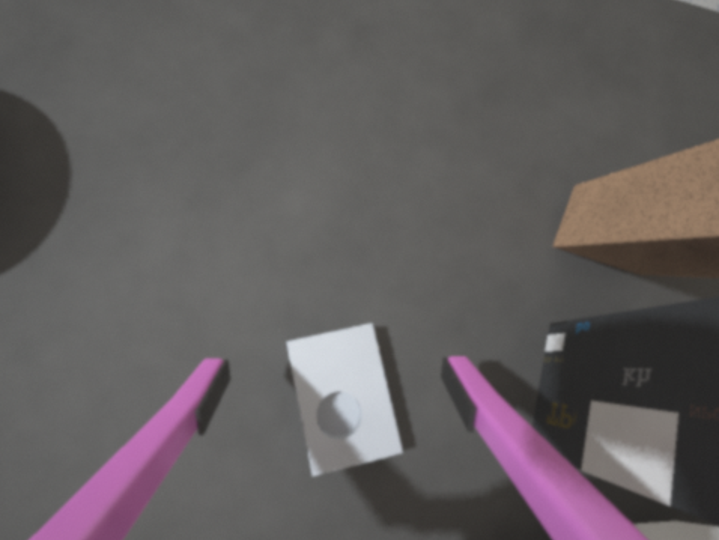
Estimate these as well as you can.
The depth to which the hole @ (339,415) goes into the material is 0.009 metres.
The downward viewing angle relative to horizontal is 73 degrees.
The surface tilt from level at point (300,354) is 0 degrees.
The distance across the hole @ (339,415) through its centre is 0.021 metres.
